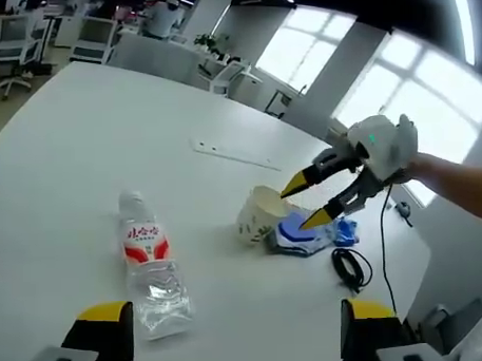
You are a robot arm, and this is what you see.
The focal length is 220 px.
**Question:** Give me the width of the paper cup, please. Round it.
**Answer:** About 2 inches.

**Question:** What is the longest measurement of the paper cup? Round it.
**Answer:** About 4 inches.

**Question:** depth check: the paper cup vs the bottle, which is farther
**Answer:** The paper cup.

